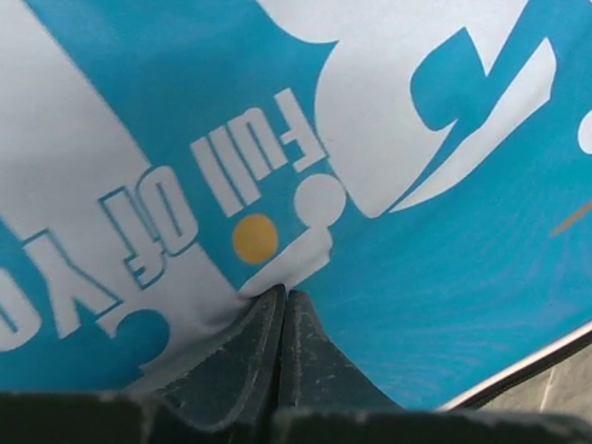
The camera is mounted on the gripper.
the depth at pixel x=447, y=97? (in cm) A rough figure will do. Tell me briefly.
Along the camera's viewing axis, pixel x=447, y=97 is 15 cm out.
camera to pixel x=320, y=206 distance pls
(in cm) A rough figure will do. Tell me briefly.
Pixel x=320, y=206 appears at a camera distance of 14 cm.
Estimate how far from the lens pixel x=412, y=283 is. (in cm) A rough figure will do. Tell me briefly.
The distance from the camera to pixel x=412, y=283 is 17 cm.
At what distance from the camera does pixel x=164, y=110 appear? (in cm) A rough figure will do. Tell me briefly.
In this image, the depth of pixel x=164, y=110 is roughly 12 cm.
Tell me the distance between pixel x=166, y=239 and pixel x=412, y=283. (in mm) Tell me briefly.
The actual distance between pixel x=166, y=239 and pixel x=412, y=283 is close to 77 mm.
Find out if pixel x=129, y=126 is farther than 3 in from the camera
yes
